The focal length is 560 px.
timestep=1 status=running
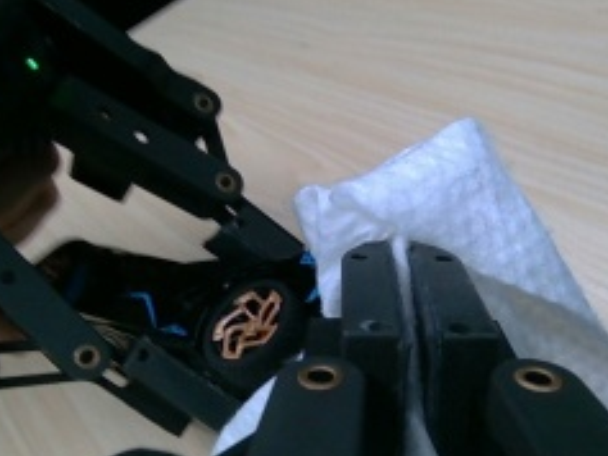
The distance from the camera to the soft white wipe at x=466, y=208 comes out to 12 centimetres.
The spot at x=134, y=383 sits 13 centimetres from the camera.
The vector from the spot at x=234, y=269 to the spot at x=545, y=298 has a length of 8 centimetres.
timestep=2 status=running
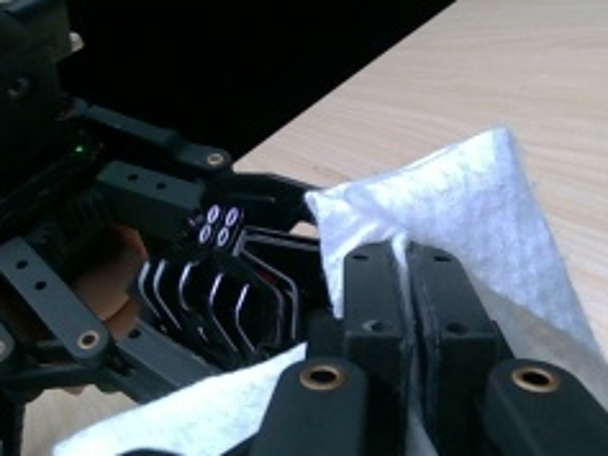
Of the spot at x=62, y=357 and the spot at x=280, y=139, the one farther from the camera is the spot at x=280, y=139.
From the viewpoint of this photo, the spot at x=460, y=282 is 9 centimetres away.
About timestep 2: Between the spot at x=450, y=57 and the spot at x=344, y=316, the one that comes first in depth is the spot at x=344, y=316.
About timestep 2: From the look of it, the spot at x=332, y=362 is 7 centimetres from the camera.
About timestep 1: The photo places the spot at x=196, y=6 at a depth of 53 centimetres.
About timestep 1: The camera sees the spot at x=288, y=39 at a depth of 40 centimetres.
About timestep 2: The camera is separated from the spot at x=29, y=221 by 17 centimetres.
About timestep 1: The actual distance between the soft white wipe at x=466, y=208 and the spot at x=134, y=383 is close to 9 centimetres.
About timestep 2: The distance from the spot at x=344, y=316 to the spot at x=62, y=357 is 10 centimetres.
